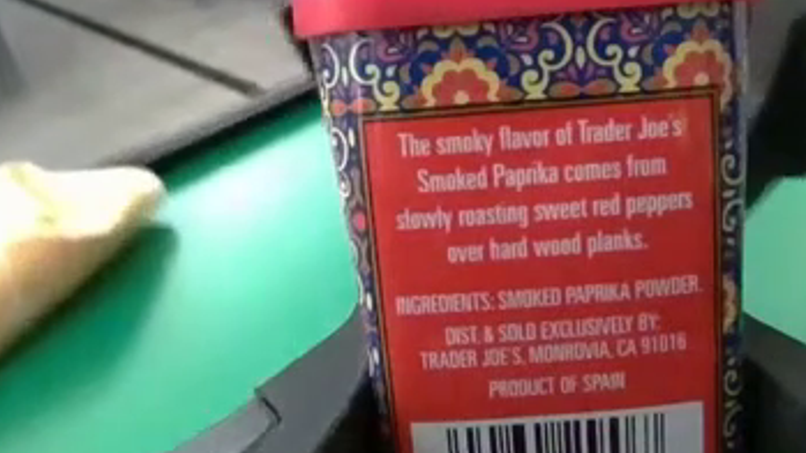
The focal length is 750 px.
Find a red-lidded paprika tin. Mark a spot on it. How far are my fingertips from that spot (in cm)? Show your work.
Where the fingertips would meet: at (545, 338), depth: about 11.0 cm
Red-lidded paprika tin: at (532, 54), depth: about 6.8 cm
Forward = object depth - fingertip depth = 6.8 - 11.0 = -4.2 cm
Right of the fingertips: about -0.5 cm
Down from the fingertips: about -3.3 cm
Straight-line distance = sqrt(forward^2 + right^2 + down^2) = sqrt((-4.2)^2 + (-0.5)^2 + (-3.3)^2) = 5.4 cm
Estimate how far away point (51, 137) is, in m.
2.454
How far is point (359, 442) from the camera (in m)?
0.073
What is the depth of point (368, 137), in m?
0.069
